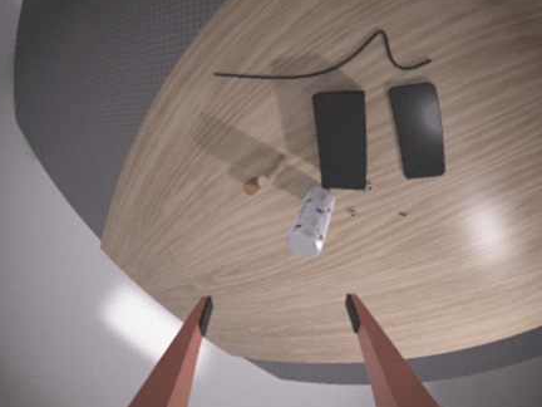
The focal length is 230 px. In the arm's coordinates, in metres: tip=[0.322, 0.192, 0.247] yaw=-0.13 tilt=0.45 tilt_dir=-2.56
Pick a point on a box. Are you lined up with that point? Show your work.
Box: pixel (341, 138)
Where the gripper would land: (338, 143)
Error right in the image ≈ 0.004 m
Error up in the image ≈ 0.008 m
Image right, in the arm's axes = (cos(yaw), sin(yaw)) = (cos(-0.13), sin(-0.13)) = (0.992, -0.130)
Image up, in the arm's axes = (-sin(yaw), cos(yaw)) = (0.130, 0.992)
Move = error right · image right + error up · image up = 0.004 · (0.992, -0.130) + 0.008 · (0.130, 0.992) = (0.005, 0.007) m
Target = tip + move = (0.322, 0.192) + (0.005, 0.007) = (0.327, 0.199) m
Length of the move = √(0.005² + 0.007²) = 0.009 m
Lined up (within 0.02 m)? 0.009 < 0.02, so yes
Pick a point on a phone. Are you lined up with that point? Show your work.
Phone: pixel (418, 130)
Where the gripper would land: (338, 143)
Error right in the image ≈ 0.115 m
Error up in the image ≈ 0.034 m
Image right, in the arm's axes = (cos(yaw), sin(yaw)) = (cos(-0.13), sin(-0.13)) = (0.992, -0.130)
Image up, in the arm's axes = (-sin(yaw), cos(yaw)) = (0.130, 0.992)
Move = error right · image right + error up · image up = 0.115 · (0.992, -0.130) + 0.034 · (0.130, 0.992) = (0.118, 0.019) m
Target = tip + move = (0.322, 0.192) + (0.118, 0.019) = (0.440, 0.211) m
Length of the move = √(0.118² + 0.019²) = 0.120 m
Lined up (within 0.02 m)? 0.120 ≥ 0.02, so no
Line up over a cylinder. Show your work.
Cylinder: pixel (272, 171)
Where the gripper would land: (338, 143)
Error right in the image ≈ -0.092 m
Error up in the image ≈ -0.053 m
Image right, in the arm's axes = (cos(yaw), sin(yaw)) = (cos(-0.13), sin(-0.13)) = (0.992, -0.130)
Image up, in the arm's axes = (-sin(yaw), cos(yaw)) = (0.130, 0.992)
Move = error right · image right + error up · image up = -0.092 · (0.992, -0.130) + (-0.053) · (0.130, 0.992) = (-0.098, -0.041) m
Target = tip + move = (0.322, 0.192) + (-0.098, -0.041) = (0.224, 0.151) m
Length of the move = √((-0.098)² + (-0.041)²) = 0.106 m
Lined up before the move (within 0.02 m)? 0.106 ≥ 0.02, so no
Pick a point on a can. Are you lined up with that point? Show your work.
Can: pixel (311, 222)
Where the gripper would land: (338, 143)
Error right in the image ≈ -0.018 m
Error up in the image ≈ -0.101 m
Image right, in the arm's axes = (cos(yaw), sin(yaw)) = (cos(-0.13), sin(-0.13)) = (0.992, -0.130)
Image up, in the arm's axes = (-sin(yaw), cos(yaw)) = (0.130, 0.992)
Move = error right · image right + error up · image up = -0.018 · (0.992, -0.130) + (-0.101) · (0.130, 0.992) = (-0.031, -0.098) m
Target = tip + move = (0.322, 0.192) + (-0.031, -0.098) = (0.291, 0.094) m
Length of the move = √((-0.031)² + (-0.098)²) = 0.103 m
Lined up (within 0.02 m)? 0.103 ≥ 0.02, so no
